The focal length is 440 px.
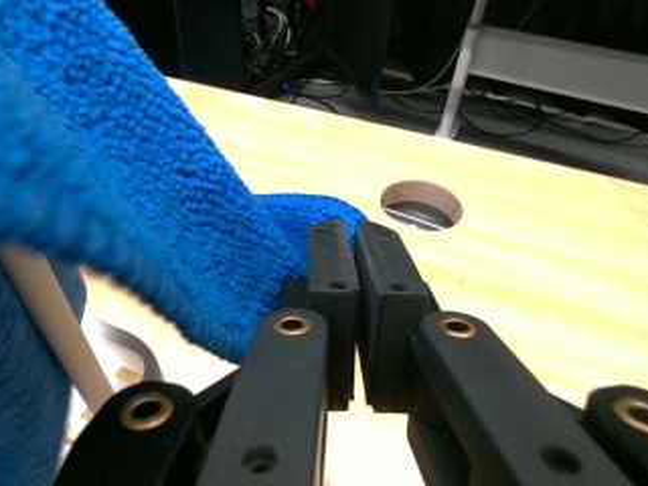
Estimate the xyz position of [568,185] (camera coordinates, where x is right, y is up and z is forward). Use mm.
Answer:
(161, 38, 294)

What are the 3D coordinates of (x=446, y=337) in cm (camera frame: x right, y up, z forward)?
(1.9, -1.5, 6.8)

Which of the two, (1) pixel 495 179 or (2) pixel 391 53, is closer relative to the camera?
(1) pixel 495 179

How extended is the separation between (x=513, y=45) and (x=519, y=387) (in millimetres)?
1482

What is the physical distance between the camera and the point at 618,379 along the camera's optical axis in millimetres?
190

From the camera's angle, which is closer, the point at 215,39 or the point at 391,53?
the point at 215,39

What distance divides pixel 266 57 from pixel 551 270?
1553mm

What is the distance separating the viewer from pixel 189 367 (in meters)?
0.186

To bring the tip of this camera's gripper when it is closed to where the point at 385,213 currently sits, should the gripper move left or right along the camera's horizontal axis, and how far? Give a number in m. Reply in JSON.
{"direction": "right", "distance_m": 0.032}

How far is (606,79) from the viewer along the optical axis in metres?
1.251

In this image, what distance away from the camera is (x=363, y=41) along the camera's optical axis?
1457 mm

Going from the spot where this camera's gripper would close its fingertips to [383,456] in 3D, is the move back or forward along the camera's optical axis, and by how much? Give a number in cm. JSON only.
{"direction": "forward", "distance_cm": 4.9}

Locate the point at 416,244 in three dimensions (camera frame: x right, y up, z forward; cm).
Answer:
(5.1, -0.1, 24.6)

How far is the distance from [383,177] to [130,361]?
0.617 ft

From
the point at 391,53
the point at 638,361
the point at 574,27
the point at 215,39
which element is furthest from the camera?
the point at 391,53

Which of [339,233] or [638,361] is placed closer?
[339,233]

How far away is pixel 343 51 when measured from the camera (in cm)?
164.6

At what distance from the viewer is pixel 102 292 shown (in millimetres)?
213

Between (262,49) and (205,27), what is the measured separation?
24.3 cm

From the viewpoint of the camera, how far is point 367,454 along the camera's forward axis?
162 mm

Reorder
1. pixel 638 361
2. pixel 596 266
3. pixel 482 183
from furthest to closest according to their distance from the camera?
pixel 482 183 → pixel 596 266 → pixel 638 361

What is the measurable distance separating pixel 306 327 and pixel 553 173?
0.289 m

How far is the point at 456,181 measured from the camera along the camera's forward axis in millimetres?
291

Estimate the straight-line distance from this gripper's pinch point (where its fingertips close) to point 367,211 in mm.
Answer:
156

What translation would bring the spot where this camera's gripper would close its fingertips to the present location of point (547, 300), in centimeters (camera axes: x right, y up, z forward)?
(10.5, -2.2, 10.8)

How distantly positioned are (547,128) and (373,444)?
1774 millimetres

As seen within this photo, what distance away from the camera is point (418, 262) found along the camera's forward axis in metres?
0.236
